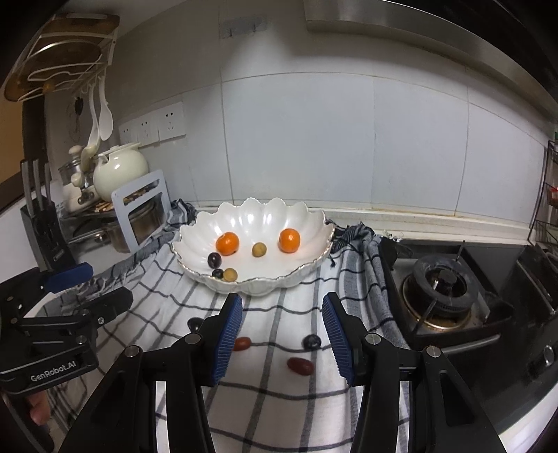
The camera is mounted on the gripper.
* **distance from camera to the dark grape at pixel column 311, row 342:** 23.5 cm
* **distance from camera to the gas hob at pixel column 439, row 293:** 24.0 cm
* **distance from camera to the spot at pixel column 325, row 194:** 48.3 cm
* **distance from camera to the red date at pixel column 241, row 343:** 23.7 cm
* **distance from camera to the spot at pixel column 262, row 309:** 29.9 cm
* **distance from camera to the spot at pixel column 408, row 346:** 18.2 cm
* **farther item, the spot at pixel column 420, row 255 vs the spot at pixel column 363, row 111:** the spot at pixel column 363, row 111
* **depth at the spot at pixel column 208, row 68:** 35.6 cm
